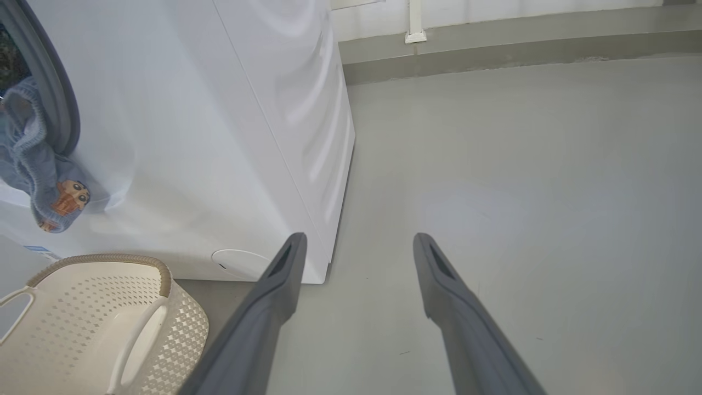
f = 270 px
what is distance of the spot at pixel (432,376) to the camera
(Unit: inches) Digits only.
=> 13.0
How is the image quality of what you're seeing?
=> The picture is evenly lit but slightly soft, with a faint sheen of light on the floor.
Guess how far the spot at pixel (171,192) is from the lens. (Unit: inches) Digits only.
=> 11.3
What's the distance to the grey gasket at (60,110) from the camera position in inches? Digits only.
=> 9.5
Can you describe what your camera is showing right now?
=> My two gripper fingers reach over a smooth grey floor, with a white front-loading laundry machine on the left that has blue fabric hanging from its opening, and a cream perforated basket below it.
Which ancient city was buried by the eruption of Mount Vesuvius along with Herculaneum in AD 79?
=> Pompeii was buried in that eruption.
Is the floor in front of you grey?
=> Yes, it's grey.
